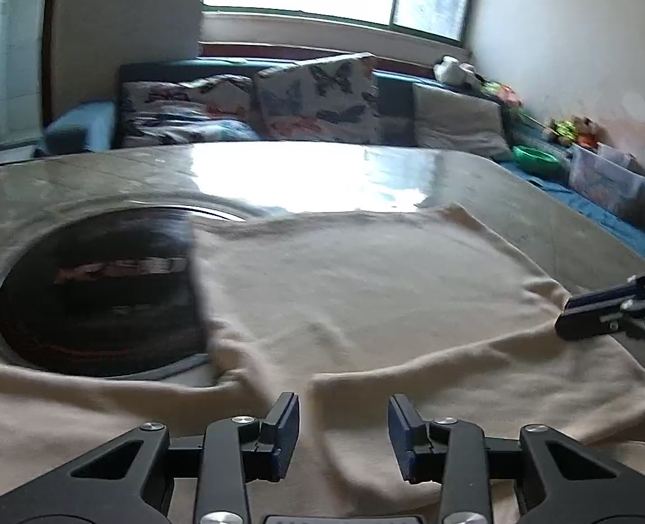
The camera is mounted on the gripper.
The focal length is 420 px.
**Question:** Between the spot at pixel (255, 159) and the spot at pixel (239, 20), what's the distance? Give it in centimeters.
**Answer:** About 235.4 centimeters apart.

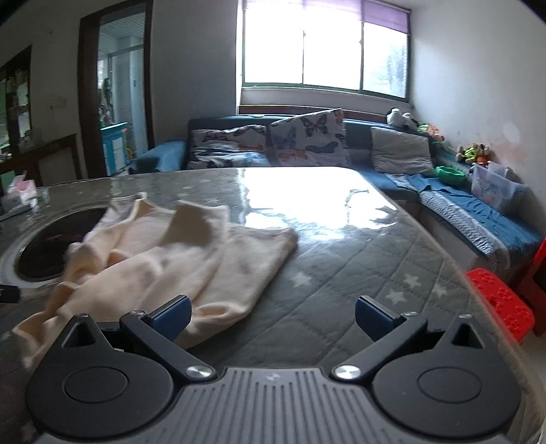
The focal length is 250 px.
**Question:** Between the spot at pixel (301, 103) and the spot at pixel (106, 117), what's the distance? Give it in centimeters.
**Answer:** About 297.8 centimeters apart.

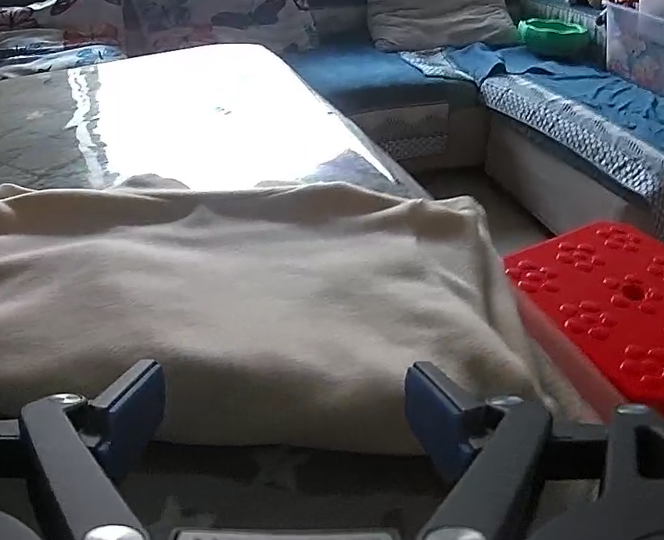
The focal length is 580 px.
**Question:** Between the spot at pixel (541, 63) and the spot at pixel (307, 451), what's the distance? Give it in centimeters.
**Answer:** About 189.5 centimeters apart.

